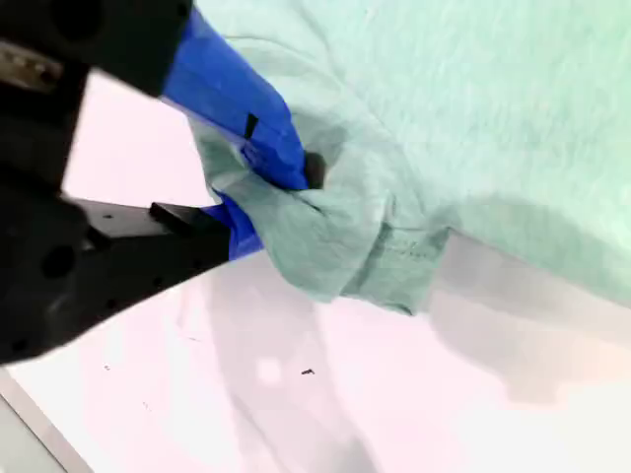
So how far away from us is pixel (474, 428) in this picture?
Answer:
Close to 0.107 metres.
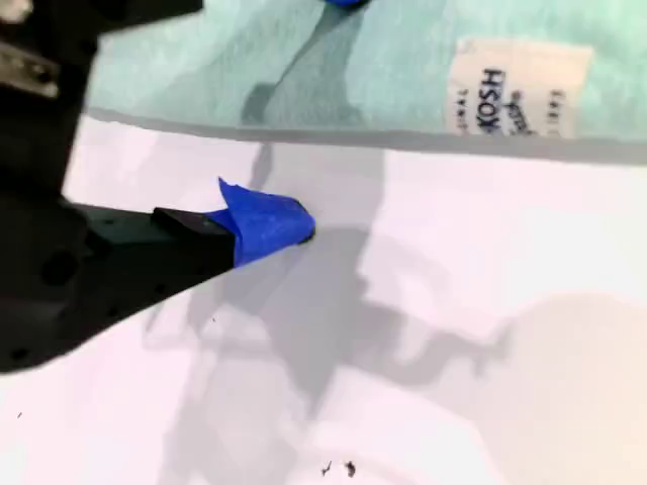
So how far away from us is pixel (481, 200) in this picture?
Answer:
Close to 0.116 metres.
